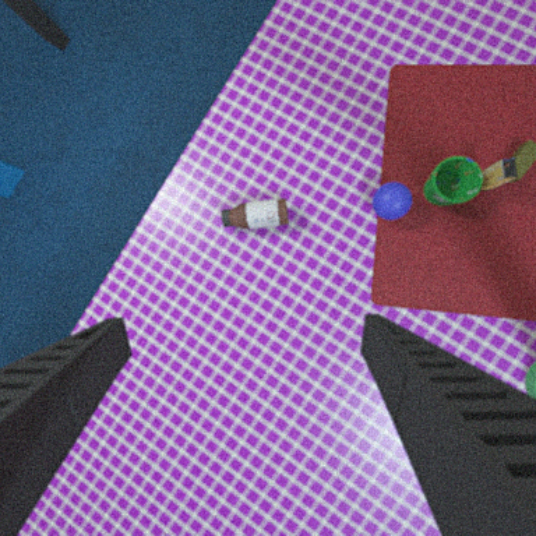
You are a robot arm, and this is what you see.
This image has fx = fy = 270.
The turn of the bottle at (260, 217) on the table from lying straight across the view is 5 deg.
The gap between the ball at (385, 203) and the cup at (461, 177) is 2.8 cm.
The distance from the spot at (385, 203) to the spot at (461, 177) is 13.5 cm.
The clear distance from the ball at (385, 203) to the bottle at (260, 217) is 13.4 cm.
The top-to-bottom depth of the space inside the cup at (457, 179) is 4.0 cm.
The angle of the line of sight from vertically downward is 7 deg.
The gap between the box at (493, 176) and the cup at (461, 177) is 1.7 cm.
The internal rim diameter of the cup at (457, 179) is 6.1 cm.
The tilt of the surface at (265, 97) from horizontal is 0 deg.
